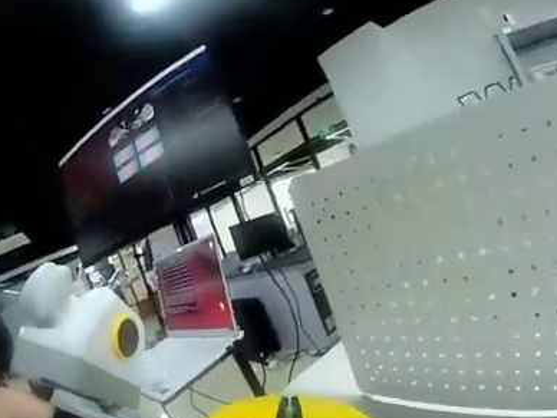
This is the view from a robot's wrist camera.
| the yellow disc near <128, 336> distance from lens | 5.7 inches. |
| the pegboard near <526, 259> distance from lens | 8.7 inches. |
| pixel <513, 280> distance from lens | 9.2 inches. |
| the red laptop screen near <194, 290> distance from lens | 29.4 inches. |
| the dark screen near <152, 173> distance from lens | 26.5 inches. |
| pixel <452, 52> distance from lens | 83.2 inches. |
